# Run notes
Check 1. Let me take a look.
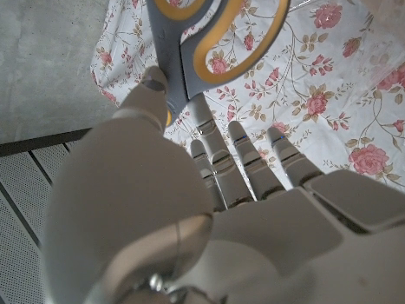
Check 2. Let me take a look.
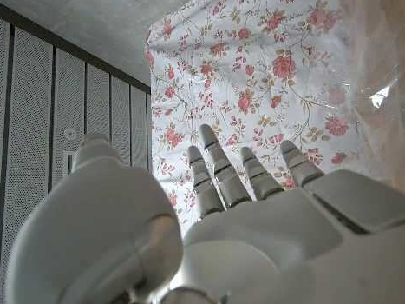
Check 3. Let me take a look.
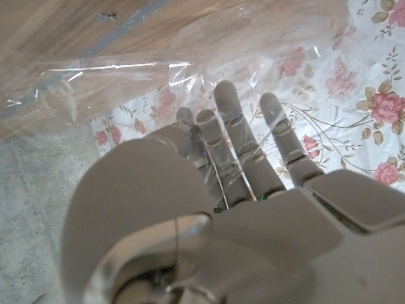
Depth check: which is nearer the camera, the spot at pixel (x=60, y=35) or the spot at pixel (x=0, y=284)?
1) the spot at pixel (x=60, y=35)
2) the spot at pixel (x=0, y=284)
1)

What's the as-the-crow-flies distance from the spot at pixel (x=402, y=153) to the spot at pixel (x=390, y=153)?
1.8 cm

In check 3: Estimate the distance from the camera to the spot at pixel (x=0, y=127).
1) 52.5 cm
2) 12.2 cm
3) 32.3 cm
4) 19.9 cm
1)

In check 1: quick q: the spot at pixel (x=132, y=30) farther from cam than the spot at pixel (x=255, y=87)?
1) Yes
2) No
1)

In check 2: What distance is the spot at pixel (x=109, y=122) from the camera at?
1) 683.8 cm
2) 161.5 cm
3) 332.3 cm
2)

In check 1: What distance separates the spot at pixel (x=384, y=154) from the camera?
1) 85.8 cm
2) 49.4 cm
2)

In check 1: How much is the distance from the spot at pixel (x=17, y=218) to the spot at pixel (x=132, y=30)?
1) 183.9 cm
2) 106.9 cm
2)

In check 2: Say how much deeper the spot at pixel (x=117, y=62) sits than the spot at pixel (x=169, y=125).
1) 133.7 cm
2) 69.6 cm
2)

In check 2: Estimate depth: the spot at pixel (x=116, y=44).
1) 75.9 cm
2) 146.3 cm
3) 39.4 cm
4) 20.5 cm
2)

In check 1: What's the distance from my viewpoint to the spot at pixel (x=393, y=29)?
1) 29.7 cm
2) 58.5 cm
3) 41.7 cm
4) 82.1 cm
3)

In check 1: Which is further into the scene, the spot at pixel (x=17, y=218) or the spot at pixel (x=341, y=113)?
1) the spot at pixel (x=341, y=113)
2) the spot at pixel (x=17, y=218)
2)

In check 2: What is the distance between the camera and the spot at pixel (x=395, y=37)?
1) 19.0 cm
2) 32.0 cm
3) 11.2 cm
2)

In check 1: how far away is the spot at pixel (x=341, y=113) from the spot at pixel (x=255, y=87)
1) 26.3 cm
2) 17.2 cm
1)

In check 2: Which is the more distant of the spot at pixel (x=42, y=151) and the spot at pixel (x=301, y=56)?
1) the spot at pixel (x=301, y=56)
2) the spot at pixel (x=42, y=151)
2)

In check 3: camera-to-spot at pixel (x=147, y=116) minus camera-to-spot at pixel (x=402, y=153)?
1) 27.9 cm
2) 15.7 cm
1)

